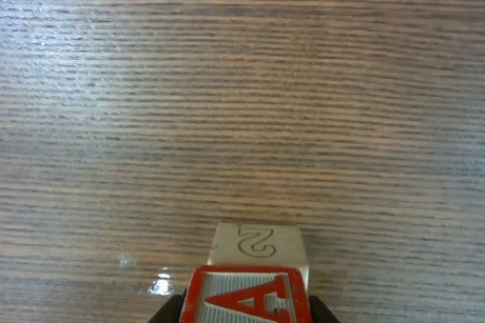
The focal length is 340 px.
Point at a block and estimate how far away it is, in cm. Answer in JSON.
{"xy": [245, 315], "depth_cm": 7.7}
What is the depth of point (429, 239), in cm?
12.8
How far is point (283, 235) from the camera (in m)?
0.12
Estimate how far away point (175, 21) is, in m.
0.11
